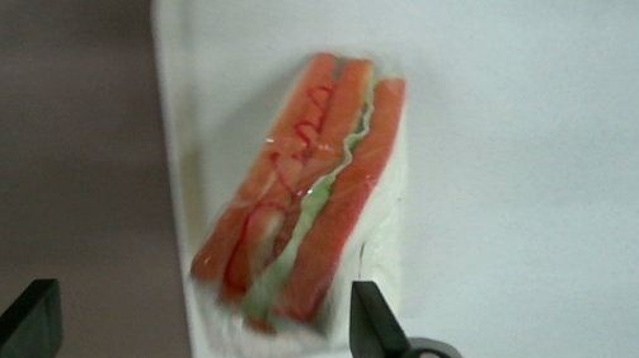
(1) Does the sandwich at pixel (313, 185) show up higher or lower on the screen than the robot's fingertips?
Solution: In the photo, the sandwich at pixel (313, 185) appears higher than the robot's fingertips.
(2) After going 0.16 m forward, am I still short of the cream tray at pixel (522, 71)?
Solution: nope
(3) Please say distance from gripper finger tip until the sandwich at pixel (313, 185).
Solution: The gap is 4.8 cm.
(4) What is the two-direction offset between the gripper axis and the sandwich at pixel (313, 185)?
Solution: Move the gripper 3.5 cm to the right and 3.1 cm up.
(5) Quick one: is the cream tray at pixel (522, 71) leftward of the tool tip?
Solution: nope
